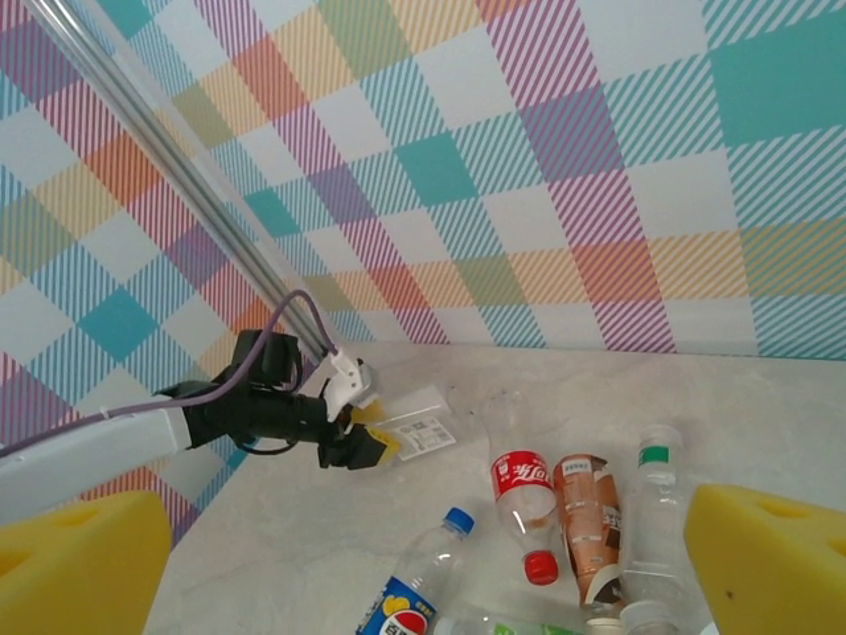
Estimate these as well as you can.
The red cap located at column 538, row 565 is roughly 1.2 inches across.
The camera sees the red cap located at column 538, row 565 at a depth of 18.7 inches.
